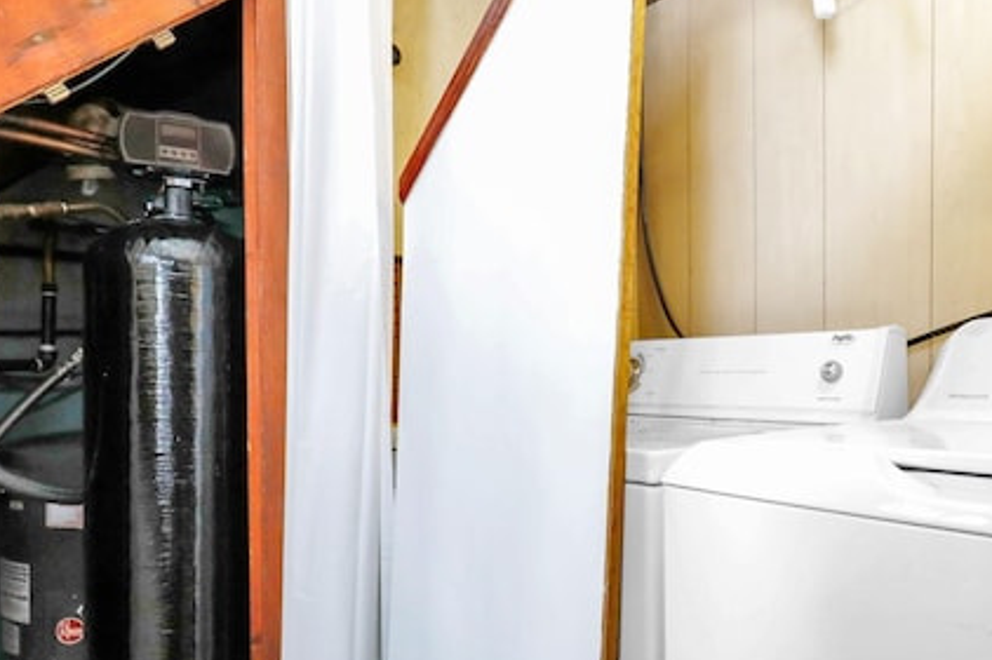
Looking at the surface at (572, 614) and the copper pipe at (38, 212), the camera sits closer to the surface at (572, 614).
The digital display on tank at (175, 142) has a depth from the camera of 4.2 feet.
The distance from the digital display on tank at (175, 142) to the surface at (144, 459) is 1.5 feet.
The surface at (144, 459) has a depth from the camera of 4.0 feet.
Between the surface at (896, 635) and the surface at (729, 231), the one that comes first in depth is the surface at (896, 635).
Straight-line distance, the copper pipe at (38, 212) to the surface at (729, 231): 3.9 feet.
